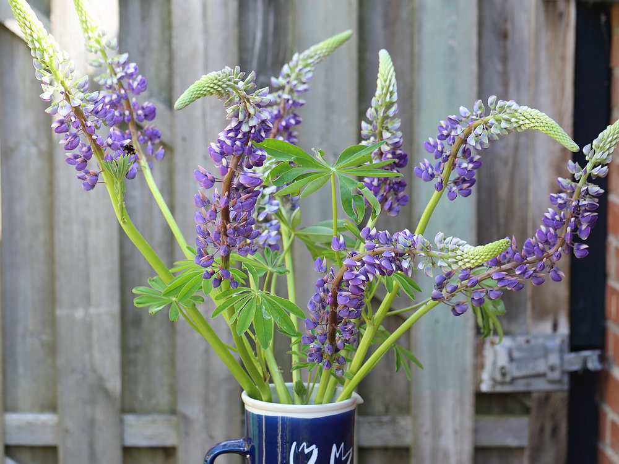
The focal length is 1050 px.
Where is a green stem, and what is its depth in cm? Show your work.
Location: (293, 300)
Edges: (285, 227), (298, 403)
Size in pixels = √((298 - 285)² + (403 - 227)²) = 176 px
True size ≈ 18.3 cm
Distance = focal length · true size / size in pixels = 1050 · 18.3 / 176 = 109.2 cm
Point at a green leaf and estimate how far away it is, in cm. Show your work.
Location: (369, 172)
Edges: (338, 171), (401, 174)
Size in pixels = √((401 - 338)² + (174 - 171)²) = 63 px
True size ≈ 5.7 cm
Distance = focal length · true size / size in pixels = 1050 · 5.7 / 63 = 95.0 cm
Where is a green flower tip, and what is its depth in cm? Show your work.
Location: (545, 126)
Edges: (518, 109), (579, 148)
Size in pixels = √((579 - 518)² + (148 - 109)²) = 72 px
True size ≈ 6.2 cm
Distance = focal length · true size / size in pixels = 1050 · 6.2 / 72 = 90.4 cm
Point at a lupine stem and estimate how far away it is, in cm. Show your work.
Location: (158, 260)
Edges: (54, 72), (254, 396)
Size in pixels = √((254 - 54)² + (396 - 72)²) = 381 px
True size ≈ 35.7 cm
Distance = focal length · true size / size in pixels = 1050 · 35.7 / 381 = 98.4 cm
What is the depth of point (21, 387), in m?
1.729
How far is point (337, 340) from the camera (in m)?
0.956
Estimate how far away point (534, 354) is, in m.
1.680
